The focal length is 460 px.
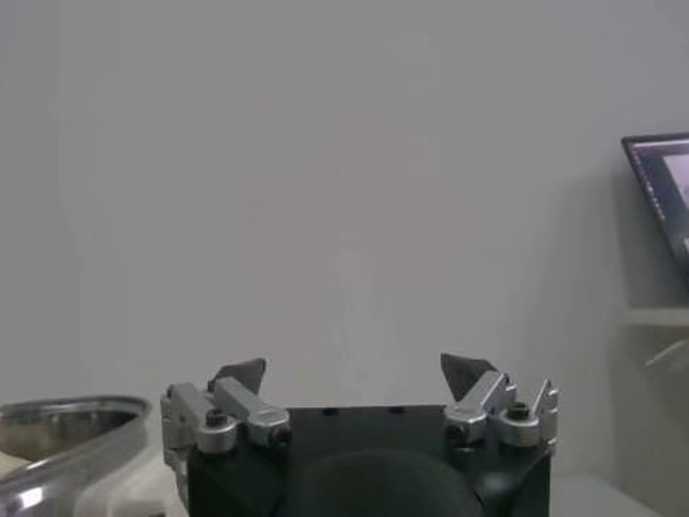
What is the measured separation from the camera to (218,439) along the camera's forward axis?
0.466ft

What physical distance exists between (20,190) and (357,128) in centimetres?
47.9

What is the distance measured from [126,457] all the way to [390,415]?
18.8 centimetres

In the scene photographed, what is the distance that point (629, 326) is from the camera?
2.258 feet

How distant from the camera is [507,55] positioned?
0.719 metres

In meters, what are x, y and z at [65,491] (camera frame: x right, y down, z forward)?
(-0.138, 0.114, 0.223)

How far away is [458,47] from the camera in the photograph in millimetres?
712

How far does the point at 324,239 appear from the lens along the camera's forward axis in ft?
2.192

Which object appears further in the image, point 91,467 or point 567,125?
point 567,125

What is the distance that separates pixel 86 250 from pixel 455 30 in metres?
0.632

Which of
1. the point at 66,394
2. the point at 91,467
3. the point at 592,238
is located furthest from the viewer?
the point at 592,238

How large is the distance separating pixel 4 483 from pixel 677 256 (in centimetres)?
73.0

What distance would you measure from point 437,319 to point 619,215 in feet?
1.080

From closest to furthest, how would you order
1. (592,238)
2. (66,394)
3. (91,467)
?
(91,467) → (66,394) → (592,238)

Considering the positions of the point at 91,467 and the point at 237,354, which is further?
the point at 237,354

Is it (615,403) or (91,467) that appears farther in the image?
(615,403)

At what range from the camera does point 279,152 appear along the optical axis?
26.43 inches

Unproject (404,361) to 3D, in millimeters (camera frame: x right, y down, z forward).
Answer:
(86, 148, 662)

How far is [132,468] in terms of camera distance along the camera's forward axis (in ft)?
0.859

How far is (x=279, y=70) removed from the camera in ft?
2.234

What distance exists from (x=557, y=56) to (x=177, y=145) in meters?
0.597

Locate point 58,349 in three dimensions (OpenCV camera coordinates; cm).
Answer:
(-39.0, 12.3, 62.0)

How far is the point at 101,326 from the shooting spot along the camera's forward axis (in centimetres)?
62.9
